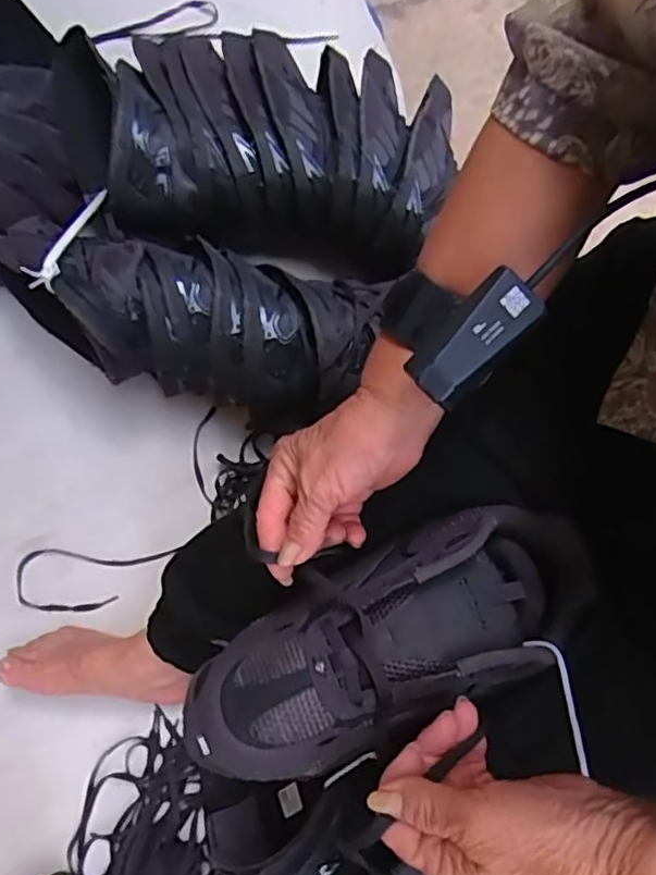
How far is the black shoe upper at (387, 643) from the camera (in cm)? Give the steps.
Edges: (185, 745), (581, 543)
Actual size ≈ 27.4 cm
Apparent size = √((581 - 185)² + (745 - 543)²) = 445 px
Focal length ≈ 650 px
Depth = focal length × actual size / apparent size = 650 × 27.4 / 445 = 40.0 cm
